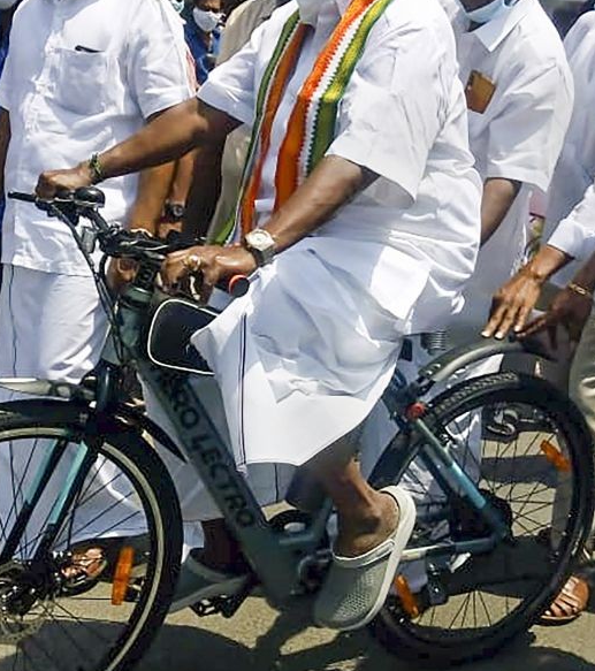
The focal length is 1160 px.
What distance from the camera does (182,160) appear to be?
3366mm

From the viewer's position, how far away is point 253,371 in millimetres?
2348

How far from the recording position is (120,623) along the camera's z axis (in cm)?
272

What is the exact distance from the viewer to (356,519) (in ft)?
8.74

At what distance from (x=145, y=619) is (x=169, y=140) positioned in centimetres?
111

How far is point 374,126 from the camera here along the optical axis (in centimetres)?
233

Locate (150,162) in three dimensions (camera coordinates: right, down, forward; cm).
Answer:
(-35, -42, 276)

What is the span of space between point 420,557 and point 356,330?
2.64 feet

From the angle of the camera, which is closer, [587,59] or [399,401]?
[399,401]

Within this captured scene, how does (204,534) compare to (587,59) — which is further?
(587,59)

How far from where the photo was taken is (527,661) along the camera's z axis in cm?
327

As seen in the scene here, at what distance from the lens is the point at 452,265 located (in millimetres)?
2709

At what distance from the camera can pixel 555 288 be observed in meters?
3.82

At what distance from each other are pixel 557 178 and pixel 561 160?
59 millimetres

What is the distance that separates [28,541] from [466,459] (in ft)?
3.98

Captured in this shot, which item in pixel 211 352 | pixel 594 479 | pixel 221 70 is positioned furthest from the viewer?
pixel 594 479

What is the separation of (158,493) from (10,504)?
418 mm

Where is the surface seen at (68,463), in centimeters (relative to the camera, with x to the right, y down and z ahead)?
(-48, 27, 244)

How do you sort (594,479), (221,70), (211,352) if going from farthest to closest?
(594,479) > (221,70) > (211,352)

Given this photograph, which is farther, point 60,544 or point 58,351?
point 58,351

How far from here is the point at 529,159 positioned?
10.5 ft

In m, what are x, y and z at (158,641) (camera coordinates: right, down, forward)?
(-0.37, 0.82, 3.13)

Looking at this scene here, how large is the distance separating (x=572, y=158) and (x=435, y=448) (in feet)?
3.95
